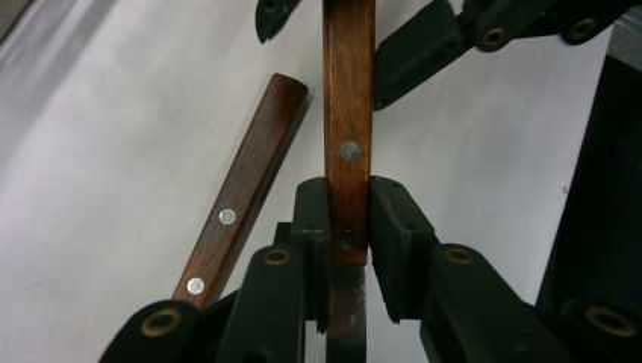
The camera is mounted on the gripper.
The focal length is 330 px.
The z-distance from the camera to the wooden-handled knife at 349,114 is 8.7 cm.
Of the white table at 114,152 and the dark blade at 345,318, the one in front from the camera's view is the dark blade.
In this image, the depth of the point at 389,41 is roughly 11.4 cm.
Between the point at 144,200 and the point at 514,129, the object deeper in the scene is the point at 514,129.
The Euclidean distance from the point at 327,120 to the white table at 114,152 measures 9.2 cm.
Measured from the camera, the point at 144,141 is 13.0 cm away.
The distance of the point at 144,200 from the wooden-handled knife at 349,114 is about 8.9 cm.
